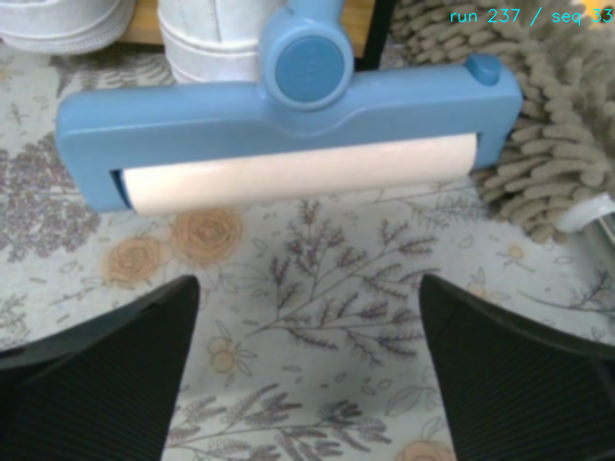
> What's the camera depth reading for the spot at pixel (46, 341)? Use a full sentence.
The camera's distance to the spot at pixel (46, 341) comes out to 3.3 inches.
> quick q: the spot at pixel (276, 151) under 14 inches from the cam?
Yes
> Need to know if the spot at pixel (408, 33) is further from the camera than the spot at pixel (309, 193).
Yes
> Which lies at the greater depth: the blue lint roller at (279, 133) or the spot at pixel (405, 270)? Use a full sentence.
Of the blue lint roller at (279, 133) and the spot at pixel (405, 270), the camera is farther from the spot at pixel (405, 270).
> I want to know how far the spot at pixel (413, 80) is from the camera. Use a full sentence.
The z-distance from the camera to the spot at pixel (413, 80) is 7.0 inches.
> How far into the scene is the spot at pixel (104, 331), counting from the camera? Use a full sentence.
The depth at the spot at pixel (104, 331) is 3.5 inches.
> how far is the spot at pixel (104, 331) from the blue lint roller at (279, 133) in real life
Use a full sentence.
In the real scene, the blue lint roller at (279, 133) and the spot at pixel (104, 331) are separated by 4.6 inches, point to point.
